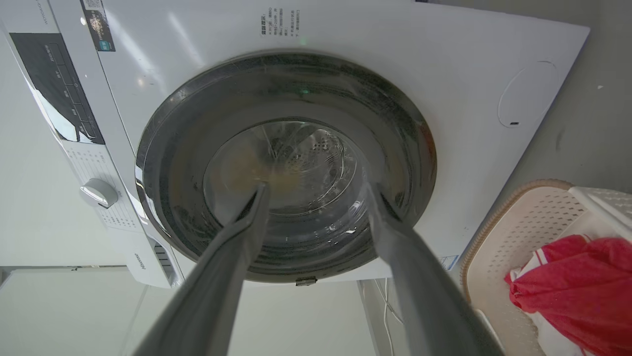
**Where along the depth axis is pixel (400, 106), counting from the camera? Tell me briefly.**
Looks like 0.337 m.

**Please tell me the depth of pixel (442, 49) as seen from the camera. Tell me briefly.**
Around 0.340 m.

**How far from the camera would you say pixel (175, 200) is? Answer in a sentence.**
It's about 0.393 m away.

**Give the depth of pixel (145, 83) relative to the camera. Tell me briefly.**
0.339 m.

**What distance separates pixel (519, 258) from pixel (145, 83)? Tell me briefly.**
Estimated: 0.687 m.

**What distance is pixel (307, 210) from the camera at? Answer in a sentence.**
The camera is 0.543 m from pixel (307, 210).

